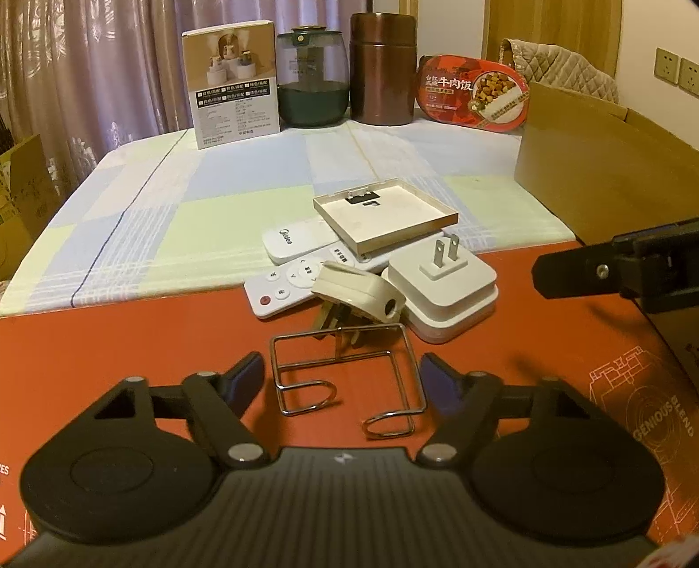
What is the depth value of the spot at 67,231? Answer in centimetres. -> about 28.4 centimetres
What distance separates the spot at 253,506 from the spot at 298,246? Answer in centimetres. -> about 20.4 centimetres
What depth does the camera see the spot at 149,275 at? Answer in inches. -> about 9.2 inches
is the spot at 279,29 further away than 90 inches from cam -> no
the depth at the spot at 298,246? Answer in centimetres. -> about 23.8 centimetres
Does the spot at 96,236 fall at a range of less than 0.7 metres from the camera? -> yes
